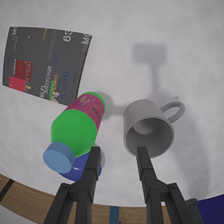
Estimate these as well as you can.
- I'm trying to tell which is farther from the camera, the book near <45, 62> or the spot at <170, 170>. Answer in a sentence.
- In terms of distance to the camera, between the book near <45, 62> and the spot at <170, 170> the larger belongs to the spot at <170, 170>.
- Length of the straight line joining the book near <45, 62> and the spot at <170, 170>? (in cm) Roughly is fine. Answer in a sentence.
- The book near <45, 62> and the spot at <170, 170> sit about 39 cm from each other.
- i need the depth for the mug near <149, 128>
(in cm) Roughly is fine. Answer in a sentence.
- From the lens, the mug near <149, 128> is about 26 cm away.
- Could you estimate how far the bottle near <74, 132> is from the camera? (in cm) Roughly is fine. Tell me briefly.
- The bottle near <74, 132> sits 13 cm from the camera.
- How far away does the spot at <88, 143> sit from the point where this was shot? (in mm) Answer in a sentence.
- The distance from the camera to the spot at <88, 143> is 146 mm.
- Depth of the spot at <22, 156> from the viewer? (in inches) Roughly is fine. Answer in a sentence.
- In camera coordinates, the spot at <22, 156> has a depth of 13 in.
